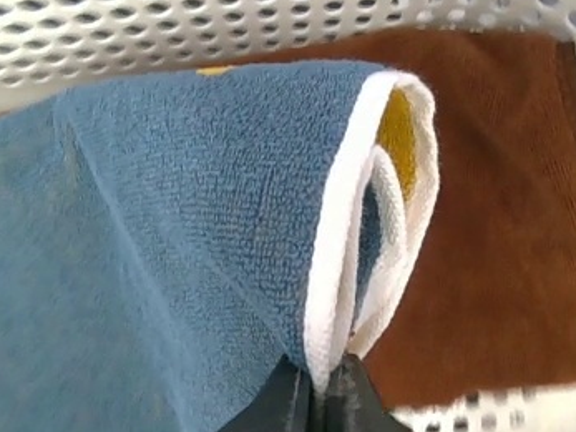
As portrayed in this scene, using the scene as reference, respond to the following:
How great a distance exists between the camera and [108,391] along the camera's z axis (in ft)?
0.702

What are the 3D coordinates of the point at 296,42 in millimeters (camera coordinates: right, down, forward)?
(4, -63, 248)

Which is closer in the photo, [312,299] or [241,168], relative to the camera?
[312,299]

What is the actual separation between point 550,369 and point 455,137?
0.097 meters

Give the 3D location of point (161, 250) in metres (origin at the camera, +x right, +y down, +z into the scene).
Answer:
(-0.032, 0.009, 0.168)

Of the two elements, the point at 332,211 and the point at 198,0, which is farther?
the point at 198,0

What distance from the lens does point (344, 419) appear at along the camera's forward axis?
0.097 m

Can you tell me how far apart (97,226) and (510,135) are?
0.145 metres

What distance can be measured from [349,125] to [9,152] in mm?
144

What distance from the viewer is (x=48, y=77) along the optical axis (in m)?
0.253

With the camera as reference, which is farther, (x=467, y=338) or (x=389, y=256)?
(x=467, y=338)

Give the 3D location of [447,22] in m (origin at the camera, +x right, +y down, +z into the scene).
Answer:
(0.058, -0.069, 0.238)

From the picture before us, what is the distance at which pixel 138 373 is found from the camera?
0.208 m

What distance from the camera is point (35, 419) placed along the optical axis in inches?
8.80

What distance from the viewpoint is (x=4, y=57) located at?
237 millimetres

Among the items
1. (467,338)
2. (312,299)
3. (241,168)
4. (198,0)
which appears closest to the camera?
(312,299)

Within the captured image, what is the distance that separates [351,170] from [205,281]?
0.049 metres

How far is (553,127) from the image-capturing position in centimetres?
22.7

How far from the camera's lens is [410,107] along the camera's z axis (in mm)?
147

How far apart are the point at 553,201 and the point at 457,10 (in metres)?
0.076

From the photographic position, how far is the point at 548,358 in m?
0.241

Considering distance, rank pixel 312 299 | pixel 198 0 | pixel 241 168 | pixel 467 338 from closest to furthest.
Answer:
pixel 312 299
pixel 241 168
pixel 198 0
pixel 467 338

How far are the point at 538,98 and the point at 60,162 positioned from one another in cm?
16.3
